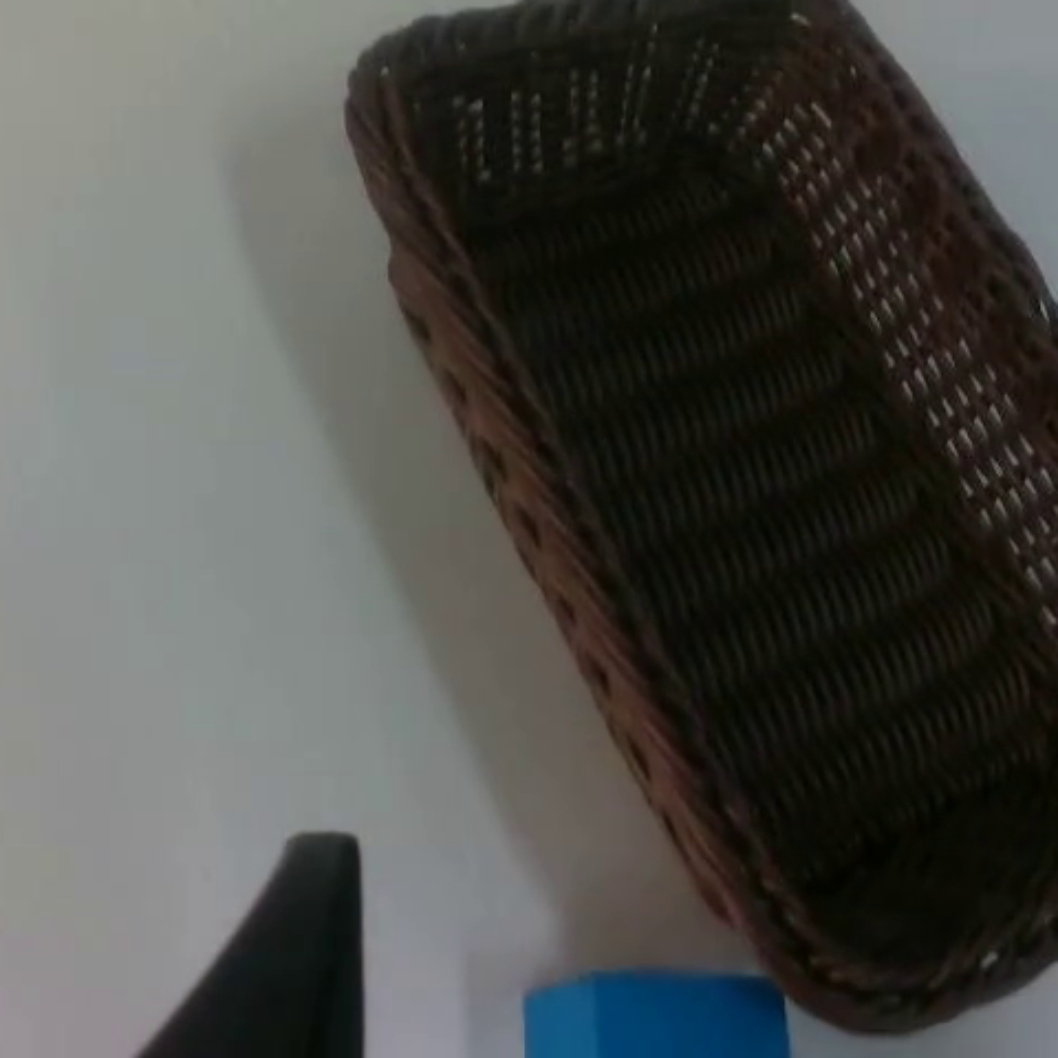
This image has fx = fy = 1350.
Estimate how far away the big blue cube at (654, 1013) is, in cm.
34.5
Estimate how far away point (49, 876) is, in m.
0.34
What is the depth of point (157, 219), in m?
0.43
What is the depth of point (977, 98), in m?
0.55
